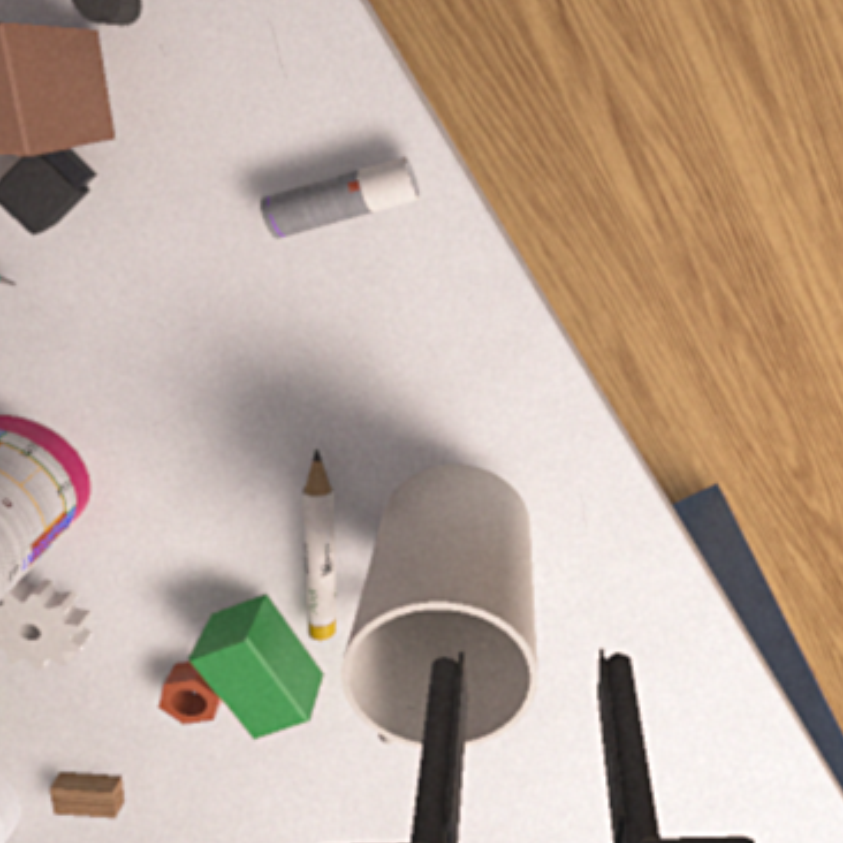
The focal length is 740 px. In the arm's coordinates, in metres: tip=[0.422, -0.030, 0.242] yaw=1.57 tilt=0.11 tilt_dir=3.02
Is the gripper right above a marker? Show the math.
Marker: at (319, 551)
Spot straight below the gripper: (517, 297)
Gap right in the picture ≈ -0.107 m
Gap up in the picture ≈ -0.131 m
Picture right, in the arm's axes = (cos(yaw), sin(yaw)) = (cos(1.57), sin(1.57)) = (0.001, 1.000)
Picture up, in the arm's axes = (-sin(yaw), cos(yaw)) = (-1.000, 0.001)
Move = gap right × picture right + gap up × picture up = -0.107 × (0.001, 1.000) + (-0.131) × (-1.000, 0.001) = (0.131, -0.107) m
Target = tip + move = (0.422, -0.030) + (0.131, -0.107) = (0.553, -0.137) m
Distance to move = √(0.131² + (-0.107)²) = 0.169 m
Lined up (within 0.02 m)? 0.169 ≥ 0.02, so no
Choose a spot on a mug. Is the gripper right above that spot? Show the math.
Mug: at (454, 565)
Spot straight below the gripper: (517, 297)
Gap right in the picture ≈ -0.029 m
Gap up in the picture ≈ -0.090 m
Picture right, in the arm's axes = (cos(yaw), sin(yaw)) = (cos(1.57), sin(1.57)) = (0.001, 1.000)
Picture up, in the arm's axes = (-sin(yaw), cos(yaw)) = (-1.000, 0.001)
Move = gap right × picture right + gap up × picture up = -0.029 × (0.001, 1.000) + (-0.090) × (-1.000, 0.001) = (0.090, -0.029) m
Target = tip + move = (0.422, -0.030) + (0.090, -0.029) = (0.512, -0.059) m
Distance to move = √(0.090² + (-0.029)²) = 0.095 m
Lined up (within 0.02 m)? 0.095 ≥ 0.02, so no
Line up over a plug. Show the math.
Plug: at (42, 190)
Spot straight below the gripper: (517, 297)
Gap right in the picture ≈ -0.199 m
Gap up in the picture ≈ 0.054 m
Picture right, in the arm's axes = (cos(yaw), sin(yaw)) = (cos(1.57), sin(1.57)) = (0.001, 1.000)
Picture up, in the arm's axes = (-sin(yaw), cos(yaw)) = (-1.000, 0.001)
Move = gap right × picture right + gap up × picture up = -0.199 × (0.001, 1.000) + 0.054 × (-1.000, 0.001) = (-0.054, -0.199) m
Target = tip + move = (0.422, -0.030) + (-0.054, -0.199) = (0.368, -0.229) m
Distance to move = √((-0.054)² + (-0.199)²) = 0.206 m
Lined up already (within 0.02 m)? 0.206 ≥ 0.02, so no
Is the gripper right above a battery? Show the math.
Battery: at (339, 199)
Spot straight below the gripper: (517, 297)
Gap right in the picture ≈ -0.074 m
Gap up in the picture ≈ 0.049 m
Picture right, in the arm's axes = (cos(yaw), sin(yaw)) = (cos(1.57), sin(1.57)) = (0.001, 1.000)
Picture up, in the arm's axes = (-sin(yaw), cos(yaw)) = (-1.000, 0.001)
Move = gap right × picture right + gap up × picture up = -0.074 × (0.001, 1.000) + 0.049 × (-1.000, 0.001) = (-0.049, -0.074) m
Target = tip + move = (0.422, -0.030) + (-0.049, -0.074) = (0.373, -0.104) m
Distance to move = √((-0.049)² + (-0.074)²) = 0.089 m
Lined up (within 0.02 m)? 0.089 ≥ 0.02, so no
